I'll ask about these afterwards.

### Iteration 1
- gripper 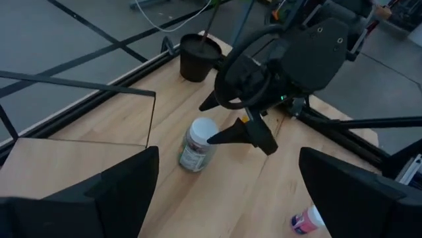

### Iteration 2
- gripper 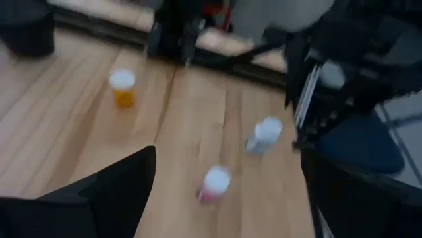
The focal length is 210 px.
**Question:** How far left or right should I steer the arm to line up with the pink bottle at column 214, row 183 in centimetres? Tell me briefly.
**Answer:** That's 0.8 cm to the left.

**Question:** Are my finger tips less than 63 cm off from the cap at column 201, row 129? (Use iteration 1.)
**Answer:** yes

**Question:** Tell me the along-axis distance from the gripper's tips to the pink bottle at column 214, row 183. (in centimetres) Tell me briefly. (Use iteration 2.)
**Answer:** 17.6 cm from the fingertips.

